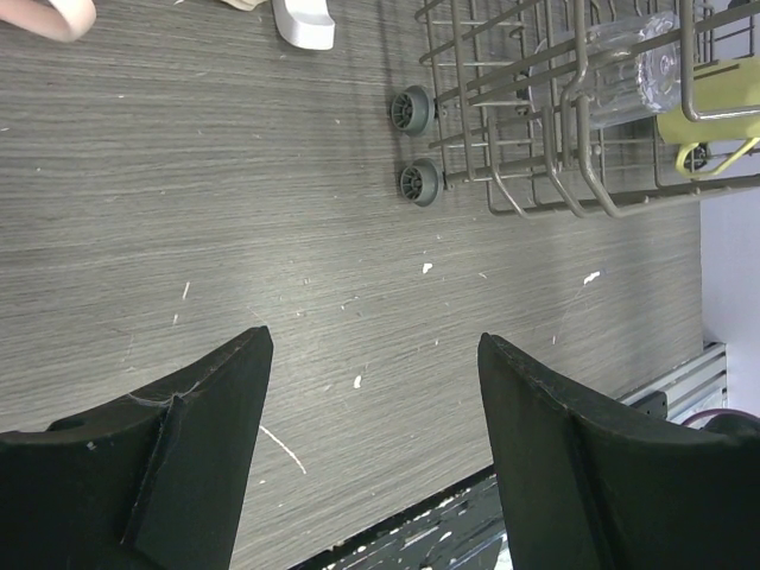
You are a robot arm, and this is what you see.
Prompt: Identify whether the pink mug is left or right of the gripper in the image.
Response: left

Prompt: How much further along its pointing direction must the tool tip go to reach the level of the pink mug?
Response: 11.3 cm

